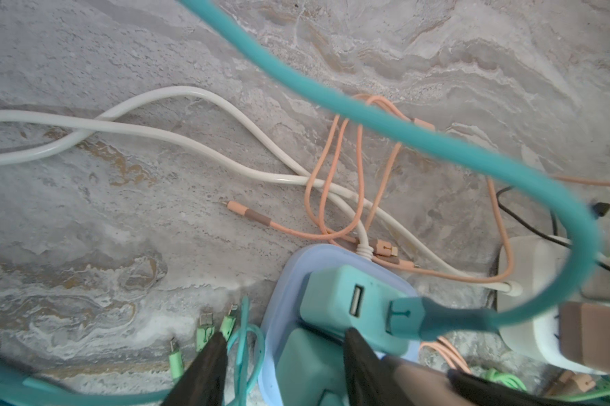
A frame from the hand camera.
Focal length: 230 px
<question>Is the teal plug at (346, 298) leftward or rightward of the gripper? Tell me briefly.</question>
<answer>Right, as far as I can tell.</answer>
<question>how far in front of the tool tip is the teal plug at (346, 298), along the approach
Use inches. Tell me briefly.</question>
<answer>0.3 inches from the fingertips.</answer>
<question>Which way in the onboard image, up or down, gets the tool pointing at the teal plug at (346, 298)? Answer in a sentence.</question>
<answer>Go up.</answer>
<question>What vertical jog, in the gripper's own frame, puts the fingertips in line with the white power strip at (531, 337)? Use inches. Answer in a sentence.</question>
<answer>Move 3.0 inches down.</answer>
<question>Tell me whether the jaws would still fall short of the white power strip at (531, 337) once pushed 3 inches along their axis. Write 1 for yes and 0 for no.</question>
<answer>0</answer>
